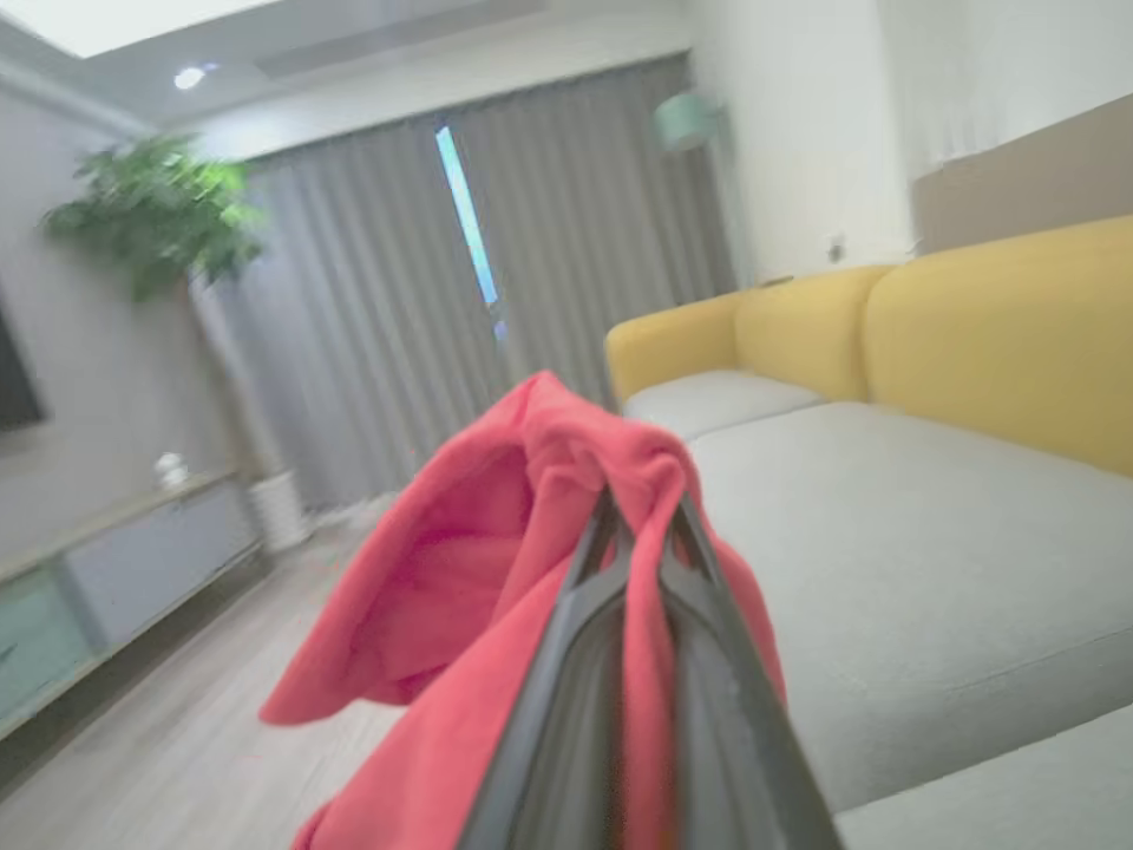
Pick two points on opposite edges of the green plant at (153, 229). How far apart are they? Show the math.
Actual size: about 62.0 cm
Edge pixels: (134, 143), (167, 290)
Size in pixels = sqrt((167 - 134)^2 + (290 - 143)^2) = 151 px
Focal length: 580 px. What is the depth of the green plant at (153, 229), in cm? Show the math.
Depth = focal length * actual size / size in pixels = 580 * 62.0 / 151 = 238.1 cm
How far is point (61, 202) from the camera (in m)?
2.243
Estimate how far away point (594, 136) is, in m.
3.279
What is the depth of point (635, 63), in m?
3.163
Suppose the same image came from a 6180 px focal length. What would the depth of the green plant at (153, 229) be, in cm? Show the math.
Depth = focal length * actual size / size in pixels = 6180 * 62.0 / 151 = 2537.5 cm
